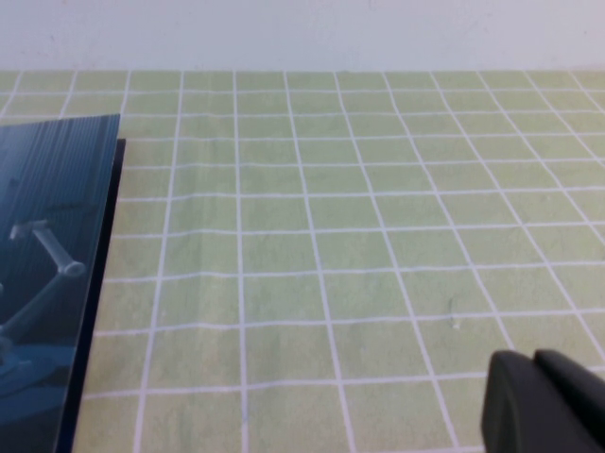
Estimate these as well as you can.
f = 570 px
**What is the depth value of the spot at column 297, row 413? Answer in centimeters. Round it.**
About 27 cm from the camera.

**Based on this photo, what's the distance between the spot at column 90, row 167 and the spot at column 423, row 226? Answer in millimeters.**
The distance is about 233 mm.

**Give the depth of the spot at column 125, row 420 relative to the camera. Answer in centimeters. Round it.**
It's roughly 27 cm from the lens.

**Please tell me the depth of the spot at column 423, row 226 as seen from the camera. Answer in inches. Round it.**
That's 15 in.

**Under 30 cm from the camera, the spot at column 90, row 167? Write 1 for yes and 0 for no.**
0

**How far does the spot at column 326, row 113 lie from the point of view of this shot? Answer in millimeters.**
Maybe 502 mm.

